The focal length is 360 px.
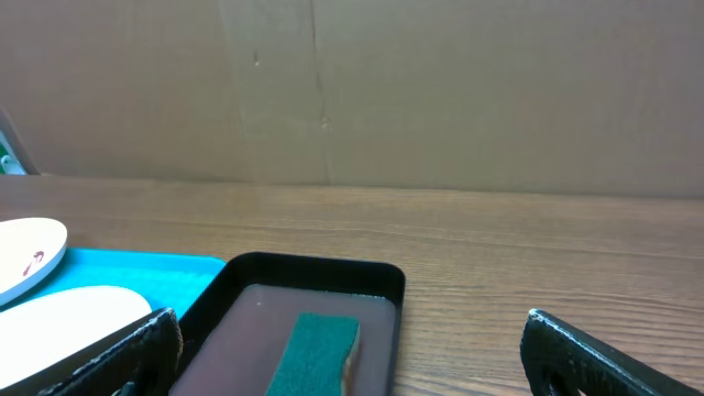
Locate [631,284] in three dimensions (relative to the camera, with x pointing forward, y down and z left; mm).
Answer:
(372, 93, -298)

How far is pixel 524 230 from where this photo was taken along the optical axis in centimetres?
48.2

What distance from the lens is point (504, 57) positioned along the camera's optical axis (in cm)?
50.4

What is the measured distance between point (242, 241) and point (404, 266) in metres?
0.224

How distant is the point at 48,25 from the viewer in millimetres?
649

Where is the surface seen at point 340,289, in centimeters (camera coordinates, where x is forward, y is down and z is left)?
(37.7, 9.9, 0.9)

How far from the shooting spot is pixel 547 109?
52.4 centimetres

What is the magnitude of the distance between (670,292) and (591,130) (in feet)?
0.846

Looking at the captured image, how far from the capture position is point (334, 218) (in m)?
0.538

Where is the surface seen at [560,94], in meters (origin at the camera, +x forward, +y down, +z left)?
(0.511, -0.148, -0.305)

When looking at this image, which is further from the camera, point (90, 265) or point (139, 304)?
point (90, 265)

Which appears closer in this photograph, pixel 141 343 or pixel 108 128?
pixel 141 343

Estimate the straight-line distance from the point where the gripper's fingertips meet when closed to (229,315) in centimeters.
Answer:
29.7

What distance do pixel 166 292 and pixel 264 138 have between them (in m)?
0.329

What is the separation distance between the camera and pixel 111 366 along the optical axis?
69 millimetres

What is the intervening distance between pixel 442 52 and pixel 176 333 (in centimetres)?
52.2

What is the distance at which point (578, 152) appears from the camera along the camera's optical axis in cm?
54.3

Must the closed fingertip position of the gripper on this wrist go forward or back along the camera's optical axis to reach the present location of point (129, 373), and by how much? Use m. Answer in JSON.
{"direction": "back", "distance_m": 0.020}

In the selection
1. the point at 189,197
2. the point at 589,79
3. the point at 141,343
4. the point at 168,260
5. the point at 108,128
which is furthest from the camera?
the point at 108,128

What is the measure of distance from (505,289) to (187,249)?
0.398 m

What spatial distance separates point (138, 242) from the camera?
50.2cm

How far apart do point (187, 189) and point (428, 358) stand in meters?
0.548

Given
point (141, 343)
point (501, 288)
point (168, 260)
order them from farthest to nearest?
1. point (168, 260)
2. point (501, 288)
3. point (141, 343)

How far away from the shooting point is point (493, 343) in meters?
0.311

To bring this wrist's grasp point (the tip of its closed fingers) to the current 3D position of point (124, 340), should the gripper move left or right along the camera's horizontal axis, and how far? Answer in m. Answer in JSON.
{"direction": "left", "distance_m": 0.046}

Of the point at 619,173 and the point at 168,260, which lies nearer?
the point at 168,260

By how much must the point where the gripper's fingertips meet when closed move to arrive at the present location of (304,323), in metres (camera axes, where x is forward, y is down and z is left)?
(0.208, 0.073, 0.038)
